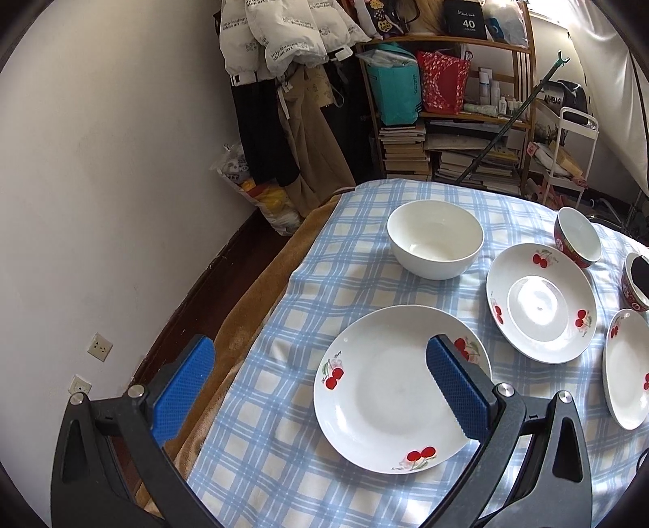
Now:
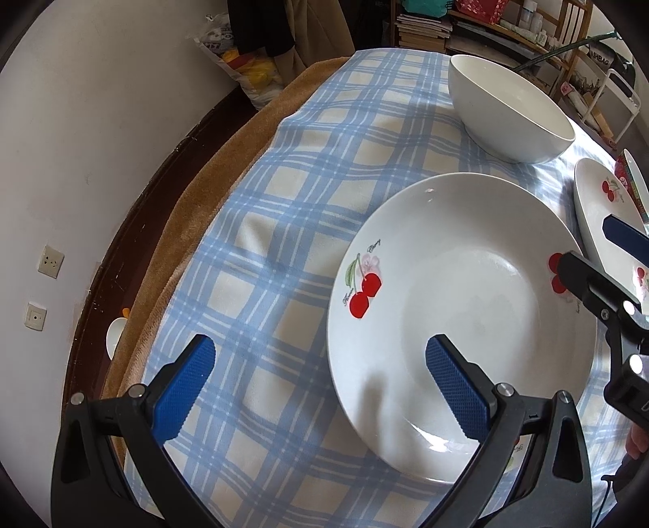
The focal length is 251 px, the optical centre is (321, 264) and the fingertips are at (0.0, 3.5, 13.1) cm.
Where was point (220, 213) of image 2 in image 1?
[259, 337]
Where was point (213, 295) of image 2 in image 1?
[258, 382]
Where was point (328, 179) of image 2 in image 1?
[319, 317]
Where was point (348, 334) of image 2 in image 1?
[325, 397]
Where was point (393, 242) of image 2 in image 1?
[350, 351]
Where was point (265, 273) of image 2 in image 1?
[286, 371]
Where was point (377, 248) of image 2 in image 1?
[339, 355]
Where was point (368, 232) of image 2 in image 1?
[334, 347]
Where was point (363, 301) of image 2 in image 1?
[333, 381]
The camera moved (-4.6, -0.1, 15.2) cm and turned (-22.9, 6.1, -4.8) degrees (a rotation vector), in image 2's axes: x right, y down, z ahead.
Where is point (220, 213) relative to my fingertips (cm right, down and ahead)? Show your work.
Same point in image 1: (259, 337)
Lens distortion: too large to triangulate
Depth ≈ 19.6 cm
Right of the camera ≈ -8.5 cm
Down from the camera ≈ -4.3 cm
Offset = (right, down, depth) - fingertips = (-8.5, -4.3, 19.6) - (0.0, 3.5, 13.1) = (-8.5, -7.8, 6.5) cm
Would closing now pinch that exact spot? no
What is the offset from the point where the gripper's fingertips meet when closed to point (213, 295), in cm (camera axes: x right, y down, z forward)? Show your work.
Same point in image 1: (258, 382)
Lens distortion: too large to triangulate
Depth ≈ 17.1 cm
Right of the camera ≈ -7.9 cm
Down from the camera ≈ 2.2 cm
Offset = (right, down, depth) - fingertips = (-7.9, 2.2, 17.1) - (0.0, 3.5, 13.1) = (-7.9, -1.3, 4.0) cm
Would closing now pinch that exact spot? no
